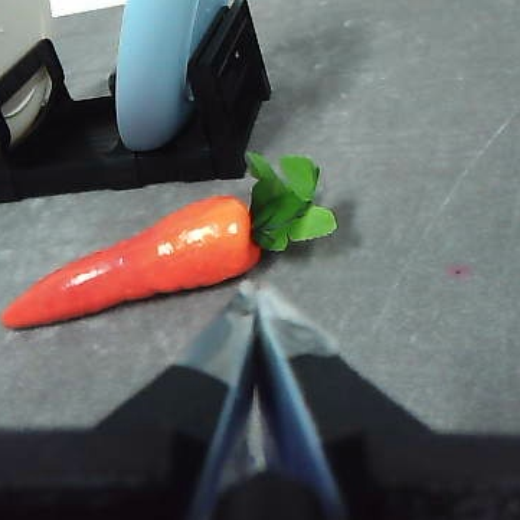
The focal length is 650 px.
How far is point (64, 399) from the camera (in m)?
0.294
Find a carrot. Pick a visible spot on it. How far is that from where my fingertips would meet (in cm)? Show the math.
Where the fingertips would meet: at (257, 304), depth ≈ 13.4 cm
Carrot: at (139, 262), depth ≈ 32.1 cm
Ahead = object depth − fingertip depth = 32.1 − 13.4 = 18.7 cm
Right of the fingertips ≈ -5.9 cm
Down from the fingertips ≈ 1.5 cm
Distance = √(ahead² + right² + down²) = √(18.7² + (-5.9)² + 1.5²) = 19.7 cm
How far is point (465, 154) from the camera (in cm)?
37.4
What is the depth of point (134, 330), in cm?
32.0
